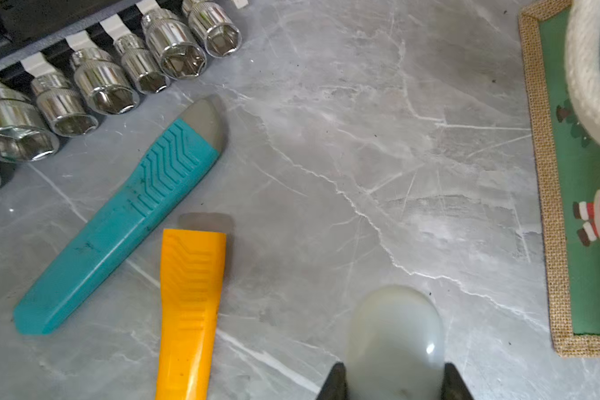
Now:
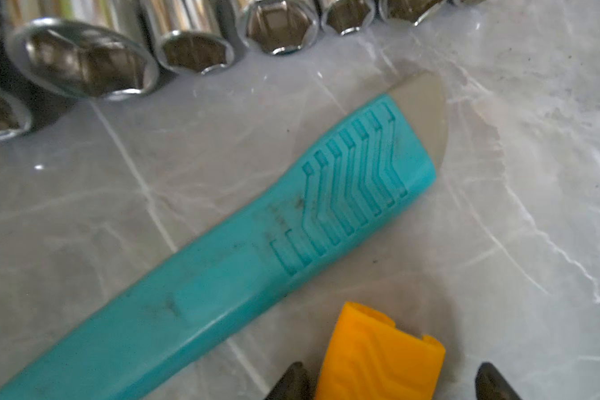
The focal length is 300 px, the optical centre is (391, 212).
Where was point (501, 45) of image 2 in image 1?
[254, 70]
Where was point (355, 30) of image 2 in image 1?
[163, 87]
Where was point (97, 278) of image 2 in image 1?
[53, 249]
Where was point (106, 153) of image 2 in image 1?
[43, 187]
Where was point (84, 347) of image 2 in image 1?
[51, 275]
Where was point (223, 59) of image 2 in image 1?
[91, 124]
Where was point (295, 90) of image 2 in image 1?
[138, 128]
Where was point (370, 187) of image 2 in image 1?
[177, 164]
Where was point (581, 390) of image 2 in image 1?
[336, 242]
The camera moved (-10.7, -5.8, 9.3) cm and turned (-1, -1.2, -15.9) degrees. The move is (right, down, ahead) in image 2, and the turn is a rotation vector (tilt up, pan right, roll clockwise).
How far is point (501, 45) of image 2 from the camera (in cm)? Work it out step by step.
Match in image 1: (254, 70)
Lens distortion: small, but non-square pixels can throw off triangulation
Estimated depth ≈ 12.1 cm
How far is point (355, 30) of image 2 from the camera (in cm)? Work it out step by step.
Match in image 1: (163, 87)
Lens distortion: small, but non-square pixels can throw off triangulation
Estimated depth ≈ 11.0 cm
